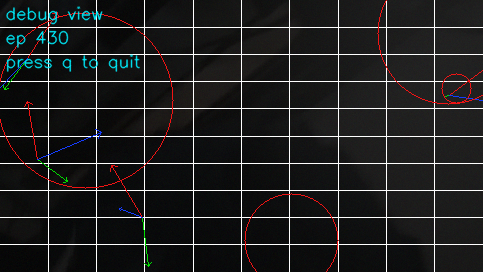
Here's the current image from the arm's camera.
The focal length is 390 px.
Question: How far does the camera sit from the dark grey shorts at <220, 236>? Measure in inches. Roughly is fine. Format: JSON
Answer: {"result_in": 5}

